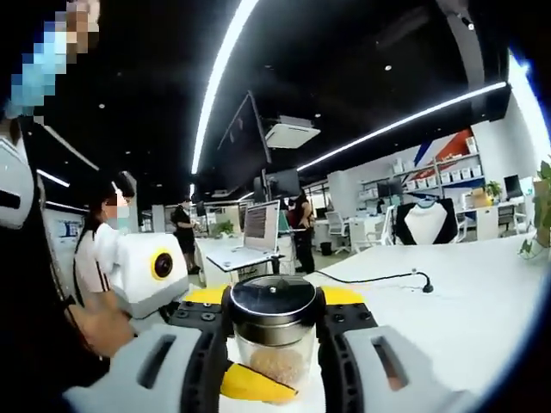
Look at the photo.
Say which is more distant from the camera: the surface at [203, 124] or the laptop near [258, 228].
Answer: The more distant is the surface at [203, 124].
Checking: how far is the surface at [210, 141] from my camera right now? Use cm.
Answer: It's about 375.5 centimeters away.
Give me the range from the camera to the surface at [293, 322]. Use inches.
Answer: 3.2 inches.
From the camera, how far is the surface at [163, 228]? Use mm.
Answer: About 4914 millimeters.
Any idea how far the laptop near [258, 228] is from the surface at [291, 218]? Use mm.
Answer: I'd say 1582 millimeters.
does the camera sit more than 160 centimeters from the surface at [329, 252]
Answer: yes
